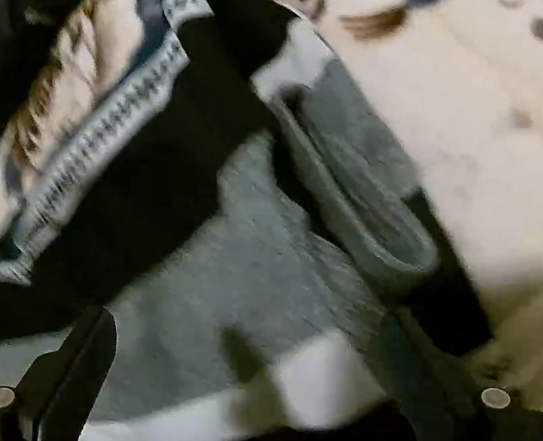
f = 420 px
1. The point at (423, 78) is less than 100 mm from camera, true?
No
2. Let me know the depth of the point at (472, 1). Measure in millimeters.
148 mm
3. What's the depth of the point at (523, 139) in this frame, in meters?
0.14 m
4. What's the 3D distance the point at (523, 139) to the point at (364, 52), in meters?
0.08 m
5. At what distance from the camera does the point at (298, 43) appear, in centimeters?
18 cm
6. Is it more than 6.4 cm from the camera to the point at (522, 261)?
Yes
